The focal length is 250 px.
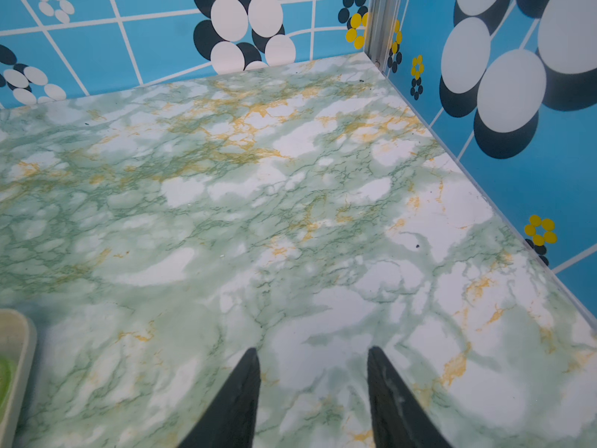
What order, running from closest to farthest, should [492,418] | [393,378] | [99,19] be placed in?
[393,378] < [492,418] < [99,19]

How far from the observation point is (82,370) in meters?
0.189

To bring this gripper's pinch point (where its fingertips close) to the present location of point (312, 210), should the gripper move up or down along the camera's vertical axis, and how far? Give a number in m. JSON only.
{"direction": "up", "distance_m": 0.062}

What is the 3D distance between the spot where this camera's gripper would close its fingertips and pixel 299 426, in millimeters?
105

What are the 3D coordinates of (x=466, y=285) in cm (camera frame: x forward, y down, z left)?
(21.4, 5.0, -14.6)

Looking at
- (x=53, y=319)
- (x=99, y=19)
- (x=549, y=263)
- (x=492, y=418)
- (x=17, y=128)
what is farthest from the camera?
(x=99, y=19)

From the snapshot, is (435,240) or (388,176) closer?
(435,240)

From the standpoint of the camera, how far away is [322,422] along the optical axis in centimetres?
16.9

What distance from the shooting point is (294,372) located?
0.184 m

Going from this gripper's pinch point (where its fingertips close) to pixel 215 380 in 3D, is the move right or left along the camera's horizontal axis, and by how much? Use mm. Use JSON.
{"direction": "left", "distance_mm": 63}

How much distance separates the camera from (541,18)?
23.1 centimetres

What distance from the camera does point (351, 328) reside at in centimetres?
19.9

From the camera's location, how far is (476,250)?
23.1 cm

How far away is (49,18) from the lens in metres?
0.349

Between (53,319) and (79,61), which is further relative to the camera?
(79,61)

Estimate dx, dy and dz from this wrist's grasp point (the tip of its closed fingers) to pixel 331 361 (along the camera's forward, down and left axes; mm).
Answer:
(91, 46, -21)

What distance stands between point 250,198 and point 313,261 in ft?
0.314

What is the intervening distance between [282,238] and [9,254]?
9.86 inches

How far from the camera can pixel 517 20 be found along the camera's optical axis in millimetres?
251

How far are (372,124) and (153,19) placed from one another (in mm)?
360

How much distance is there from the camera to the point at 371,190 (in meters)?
0.273

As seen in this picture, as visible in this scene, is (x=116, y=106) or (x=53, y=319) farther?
(x=116, y=106)

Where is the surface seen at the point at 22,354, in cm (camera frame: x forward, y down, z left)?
(18.2, 8.4, 19.1)

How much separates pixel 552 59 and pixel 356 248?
0.253 m

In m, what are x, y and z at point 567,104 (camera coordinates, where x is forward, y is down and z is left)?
(0.227, -0.106, -0.255)

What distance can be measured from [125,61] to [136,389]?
44.6 centimetres

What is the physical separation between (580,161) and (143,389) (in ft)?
1.349
